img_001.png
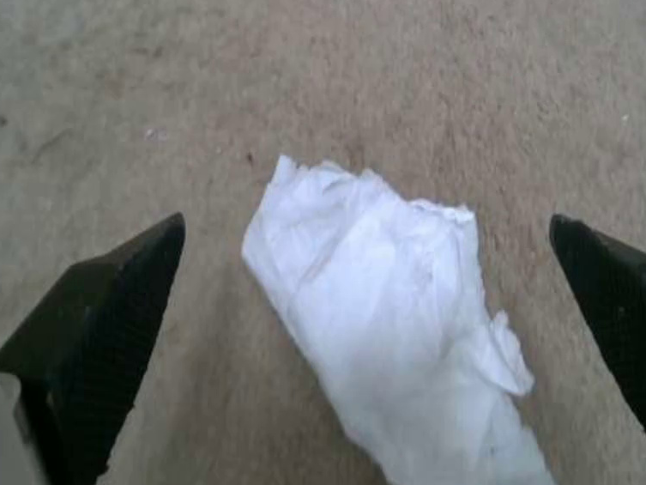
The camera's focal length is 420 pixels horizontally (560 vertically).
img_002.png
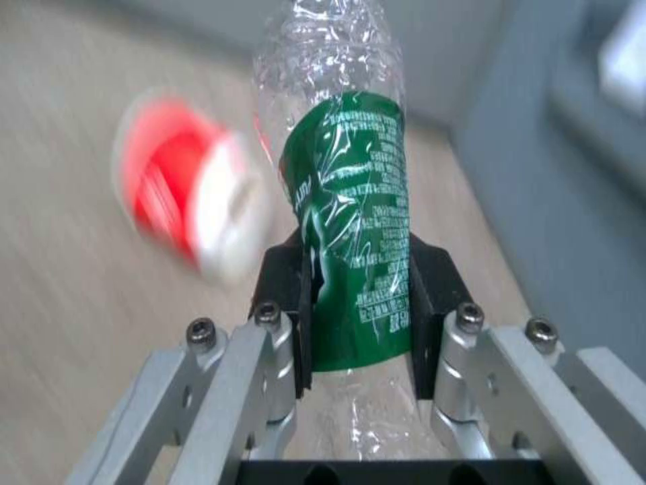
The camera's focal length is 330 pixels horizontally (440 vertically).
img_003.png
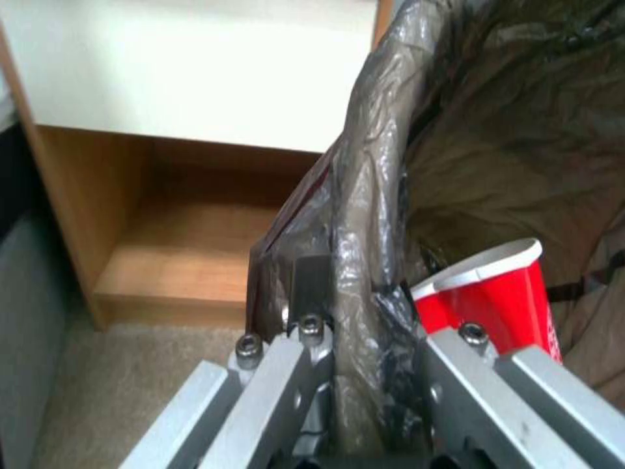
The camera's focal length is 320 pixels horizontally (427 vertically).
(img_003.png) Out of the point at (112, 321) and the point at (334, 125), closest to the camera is the point at (334, 125).
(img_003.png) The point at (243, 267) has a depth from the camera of 553 millimetres.
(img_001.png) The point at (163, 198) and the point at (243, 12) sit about 79 millimetres from each other.
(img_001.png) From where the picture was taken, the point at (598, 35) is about 231 millimetres away.
